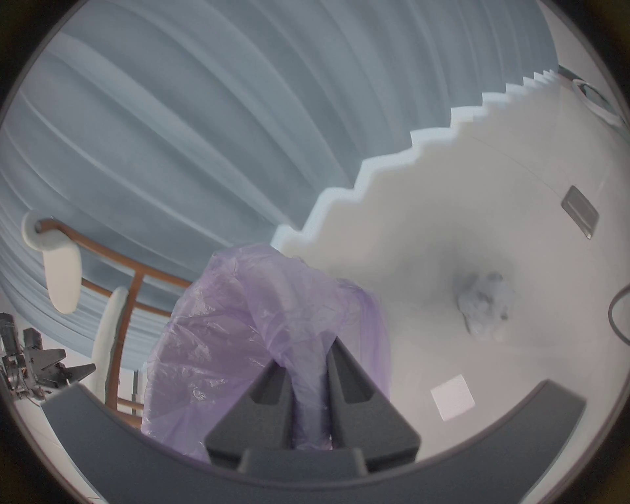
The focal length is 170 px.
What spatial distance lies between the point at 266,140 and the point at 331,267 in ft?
1.249

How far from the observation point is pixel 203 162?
1.154 ft

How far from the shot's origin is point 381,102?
32.6 centimetres

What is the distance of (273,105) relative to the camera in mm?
307

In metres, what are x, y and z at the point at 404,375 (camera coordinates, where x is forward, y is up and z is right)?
(0.251, -0.230, 0.168)

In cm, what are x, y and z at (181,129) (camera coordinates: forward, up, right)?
(23.4, 24.3, -26.3)

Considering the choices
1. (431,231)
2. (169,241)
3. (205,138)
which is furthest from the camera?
(169,241)

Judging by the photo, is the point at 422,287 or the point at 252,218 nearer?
the point at 422,287

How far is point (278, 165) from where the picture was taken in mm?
433

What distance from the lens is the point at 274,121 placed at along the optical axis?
35.0cm

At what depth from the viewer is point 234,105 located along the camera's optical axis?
0.287m

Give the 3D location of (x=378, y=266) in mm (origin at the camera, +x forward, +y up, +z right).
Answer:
(382, -33, 150)

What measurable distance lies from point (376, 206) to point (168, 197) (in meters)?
0.563

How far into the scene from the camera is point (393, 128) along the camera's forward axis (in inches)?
15.32

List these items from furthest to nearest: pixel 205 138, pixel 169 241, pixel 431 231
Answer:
pixel 169 241 → pixel 431 231 → pixel 205 138

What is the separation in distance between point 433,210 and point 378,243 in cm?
16.2

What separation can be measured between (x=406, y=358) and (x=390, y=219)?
0.326m

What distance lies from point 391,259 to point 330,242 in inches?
7.34

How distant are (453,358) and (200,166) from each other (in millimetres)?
697

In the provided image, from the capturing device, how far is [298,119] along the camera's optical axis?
0.329 meters

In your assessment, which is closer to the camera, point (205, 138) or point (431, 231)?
point (205, 138)

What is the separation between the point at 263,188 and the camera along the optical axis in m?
0.415
